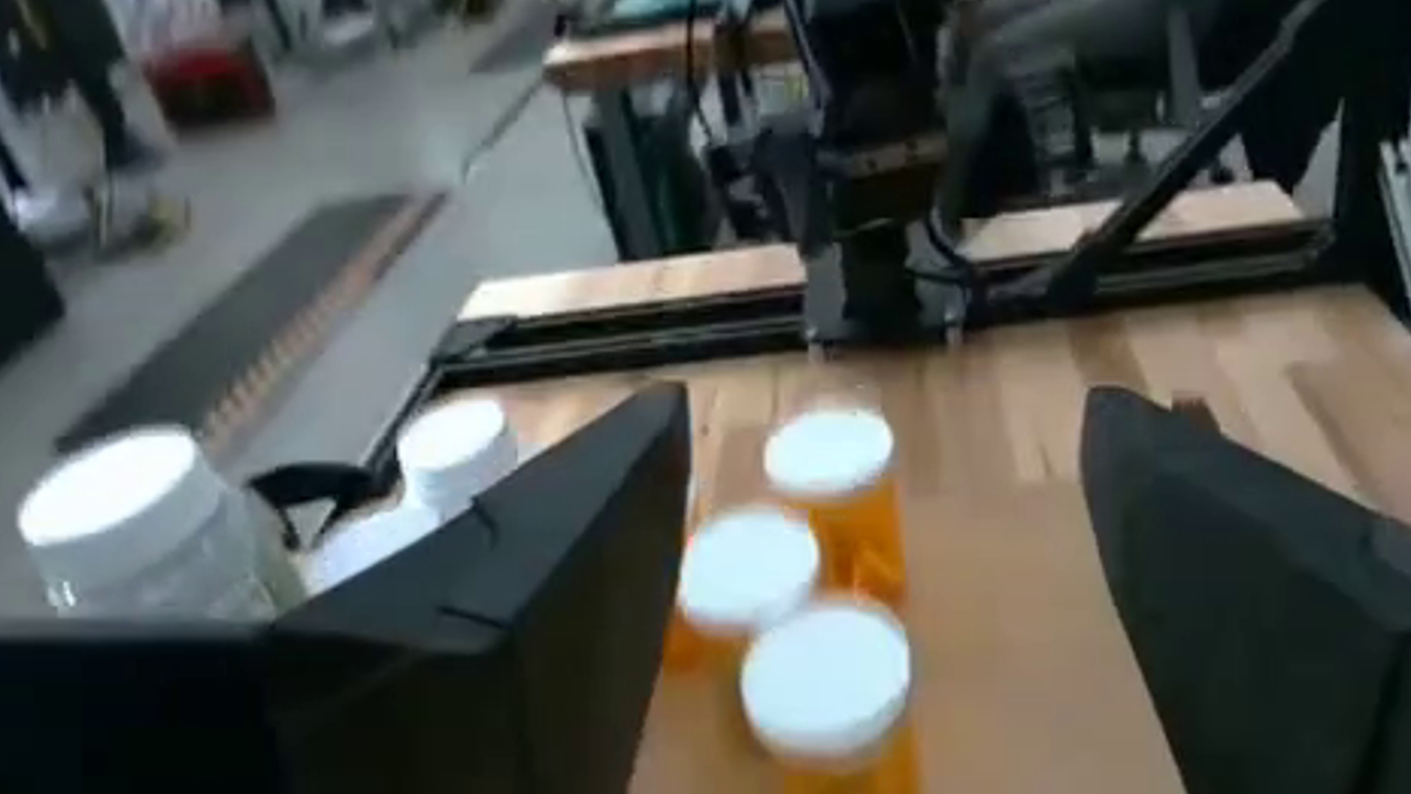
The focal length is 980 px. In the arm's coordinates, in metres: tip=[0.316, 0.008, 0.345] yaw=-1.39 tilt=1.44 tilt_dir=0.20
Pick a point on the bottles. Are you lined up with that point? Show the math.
Bottles: at (831, 480)
Going straight down, the gripper lands: below the picture
Offset right in the picture ≈ -0.030 m
Offset up in the picture ≈ 0.163 m
Picture right, in the arm's axes = (cos(yaw), sin(yaw)) = (cos(-1.39), sin(-1.39)) = (0.180, -0.984)
Picture up, in the arm's axes = (-sin(yaw), cos(yaw)) = (0.984, 0.180)
Move = offset right × picture right + offset up × picture up = -0.030 × (0.180, -0.984) + 0.163 × (0.984, 0.180) = (0.155, 0.059) m
New position = tip + move = (0.316, 0.008) + (0.155, 0.059) = (0.471, 0.067) m
Length of the move = √(0.155² + 0.059²) = 0.166 m
Lined up (within 0.02 m)? 0.166 ≥ 0.02, so no
